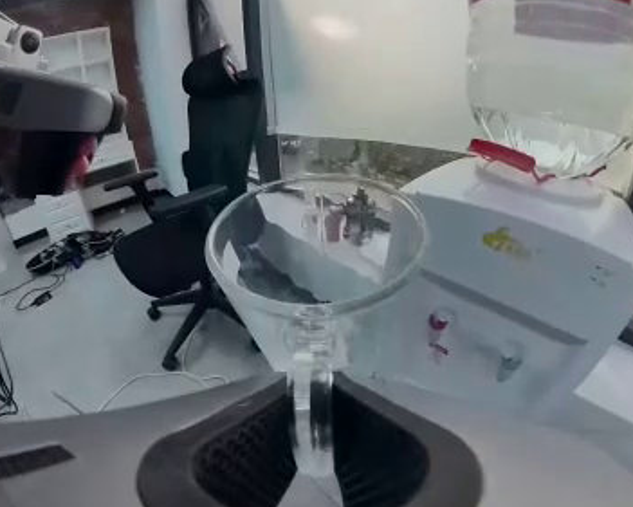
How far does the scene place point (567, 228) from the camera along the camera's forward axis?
0.208 metres

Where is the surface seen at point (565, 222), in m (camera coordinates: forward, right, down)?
(0.216, 0.254, -0.027)

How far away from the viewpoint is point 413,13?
0.701 m

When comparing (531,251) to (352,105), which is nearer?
(531,251)

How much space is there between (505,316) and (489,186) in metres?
0.164

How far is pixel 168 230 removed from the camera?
3.536ft

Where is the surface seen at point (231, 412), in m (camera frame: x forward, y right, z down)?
(0.074, -0.025, 0.048)

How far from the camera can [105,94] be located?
0.114 metres

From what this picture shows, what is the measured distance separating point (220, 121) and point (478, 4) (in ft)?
3.303

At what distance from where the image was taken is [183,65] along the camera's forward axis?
5.856 ft

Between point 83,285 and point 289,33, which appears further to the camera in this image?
point 83,285

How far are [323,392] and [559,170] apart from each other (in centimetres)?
35.3

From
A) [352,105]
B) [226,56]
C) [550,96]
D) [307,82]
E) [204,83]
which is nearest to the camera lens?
[550,96]

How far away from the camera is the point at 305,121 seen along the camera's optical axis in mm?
1323

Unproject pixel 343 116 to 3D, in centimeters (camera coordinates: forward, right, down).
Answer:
(113.6, 12.1, -62.1)

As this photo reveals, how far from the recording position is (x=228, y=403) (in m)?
0.079

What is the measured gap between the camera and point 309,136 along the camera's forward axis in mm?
1355

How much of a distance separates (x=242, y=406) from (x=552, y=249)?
29.5 centimetres

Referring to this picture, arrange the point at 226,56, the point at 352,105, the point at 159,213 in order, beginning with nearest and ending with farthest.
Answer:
1. the point at 159,213
2. the point at 226,56
3. the point at 352,105

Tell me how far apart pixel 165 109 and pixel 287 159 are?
1352mm

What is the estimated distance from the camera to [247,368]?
1053 mm

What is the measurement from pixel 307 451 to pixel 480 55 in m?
0.408

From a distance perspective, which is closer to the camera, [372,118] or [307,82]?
[372,118]
